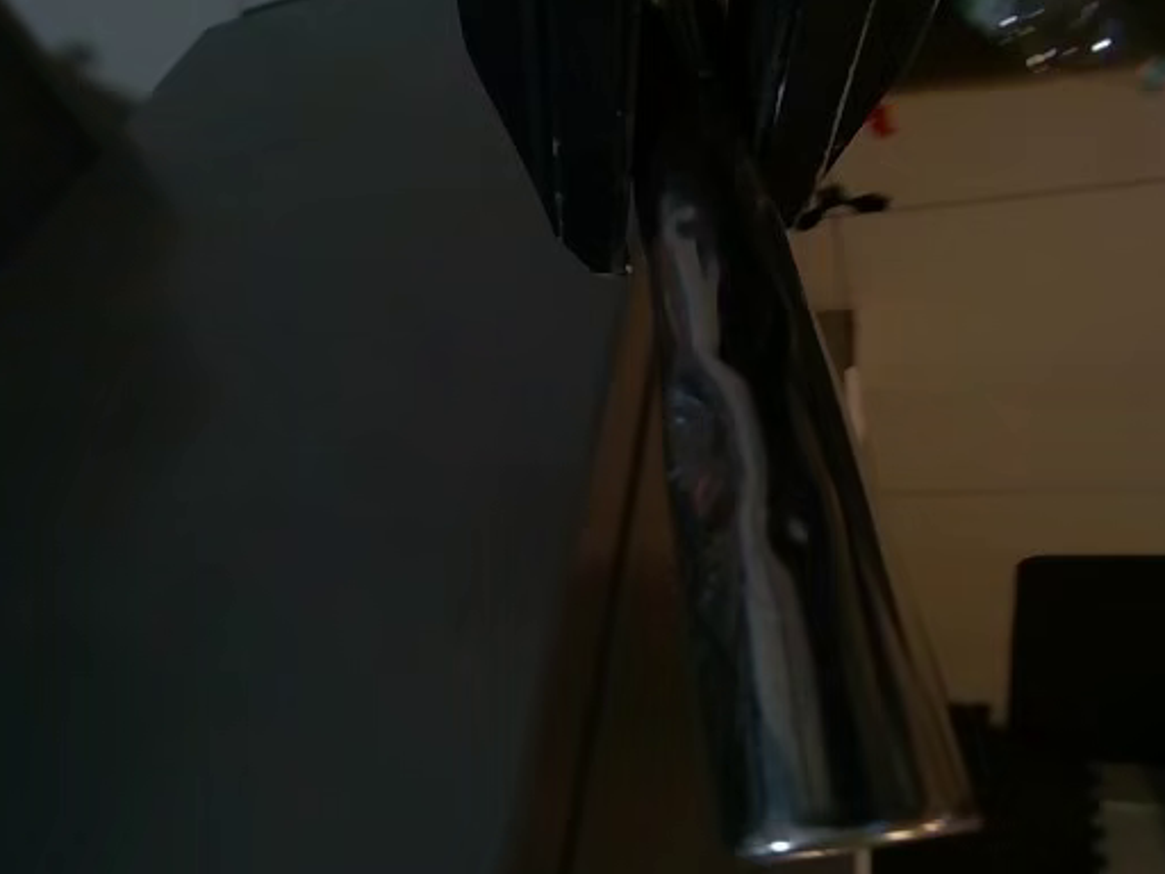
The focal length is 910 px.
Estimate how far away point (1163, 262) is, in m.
0.861
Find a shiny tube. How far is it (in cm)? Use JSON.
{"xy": [774, 572], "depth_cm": 6.4}
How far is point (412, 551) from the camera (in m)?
0.344
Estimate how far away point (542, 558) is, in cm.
32.5
